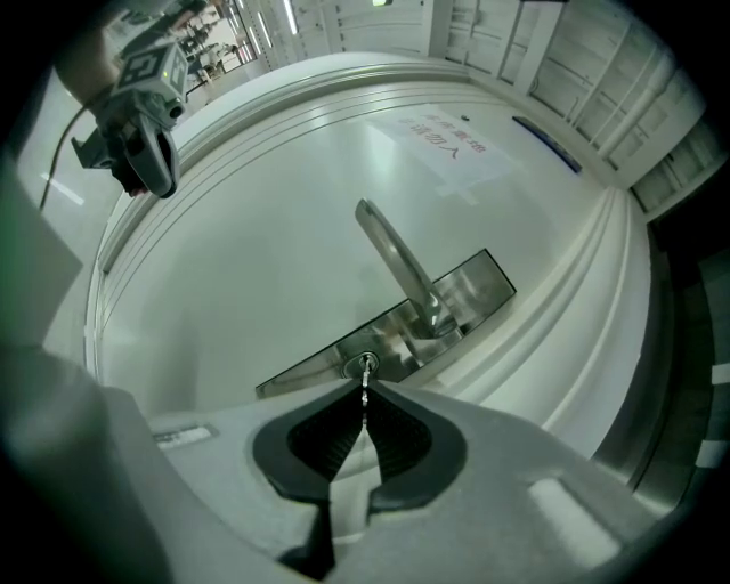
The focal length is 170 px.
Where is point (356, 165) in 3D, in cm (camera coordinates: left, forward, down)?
(1.4, 24.9, -20.6)

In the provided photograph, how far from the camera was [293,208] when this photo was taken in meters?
0.233

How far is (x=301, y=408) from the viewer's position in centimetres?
6.8

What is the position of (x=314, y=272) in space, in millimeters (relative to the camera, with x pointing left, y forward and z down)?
(61, 201, -22)

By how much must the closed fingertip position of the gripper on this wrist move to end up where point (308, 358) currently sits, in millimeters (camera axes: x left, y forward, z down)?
(53, 65, 20)

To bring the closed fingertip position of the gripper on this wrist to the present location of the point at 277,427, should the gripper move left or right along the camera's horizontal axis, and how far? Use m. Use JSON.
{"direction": "left", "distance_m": 0.027}

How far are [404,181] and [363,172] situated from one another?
67 mm

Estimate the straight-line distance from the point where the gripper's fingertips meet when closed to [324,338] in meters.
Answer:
0.081

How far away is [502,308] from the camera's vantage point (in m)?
0.166

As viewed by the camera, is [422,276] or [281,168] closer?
[422,276]

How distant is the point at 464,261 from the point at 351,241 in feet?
0.462

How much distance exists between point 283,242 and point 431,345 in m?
0.221

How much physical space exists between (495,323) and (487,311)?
0.016 metres

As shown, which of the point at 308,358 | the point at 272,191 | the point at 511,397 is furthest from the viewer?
the point at 272,191

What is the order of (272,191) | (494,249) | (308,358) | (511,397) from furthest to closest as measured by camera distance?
1. (272,191)
2. (494,249)
3. (308,358)
4. (511,397)

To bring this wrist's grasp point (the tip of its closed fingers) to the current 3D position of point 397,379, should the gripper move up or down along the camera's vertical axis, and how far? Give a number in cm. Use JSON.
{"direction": "down", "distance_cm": 3.3}

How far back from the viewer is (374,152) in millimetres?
257

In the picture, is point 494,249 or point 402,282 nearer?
point 402,282

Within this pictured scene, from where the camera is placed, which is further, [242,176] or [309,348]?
[242,176]

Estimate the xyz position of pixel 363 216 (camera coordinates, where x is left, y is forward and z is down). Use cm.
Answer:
(0.2, 14.2, -6.4)

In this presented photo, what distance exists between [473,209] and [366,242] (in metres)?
0.165

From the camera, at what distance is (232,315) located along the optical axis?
0.635 feet

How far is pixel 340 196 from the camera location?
0.232m

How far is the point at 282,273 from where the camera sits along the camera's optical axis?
0.204 m

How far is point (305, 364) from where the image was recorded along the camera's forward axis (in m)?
0.168

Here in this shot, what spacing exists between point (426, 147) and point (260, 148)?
14.57 inches

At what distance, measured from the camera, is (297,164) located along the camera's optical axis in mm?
265
